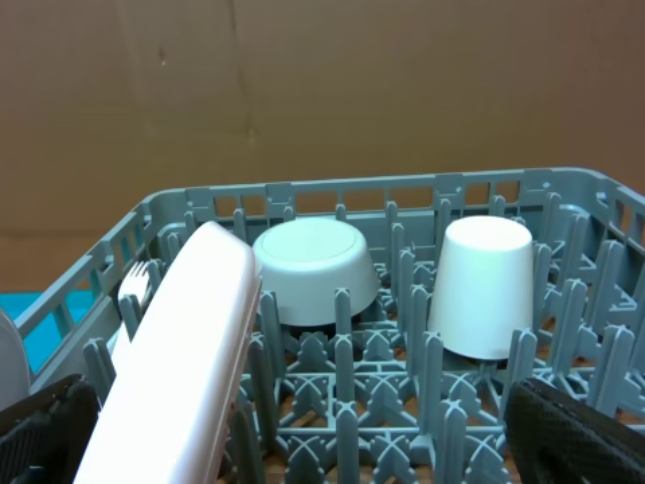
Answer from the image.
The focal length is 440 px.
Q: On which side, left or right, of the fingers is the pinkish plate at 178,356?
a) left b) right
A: a)
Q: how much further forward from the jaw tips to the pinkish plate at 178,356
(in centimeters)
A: 0.5 cm
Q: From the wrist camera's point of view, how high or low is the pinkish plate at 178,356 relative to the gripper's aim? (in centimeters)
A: up by 0.7 cm
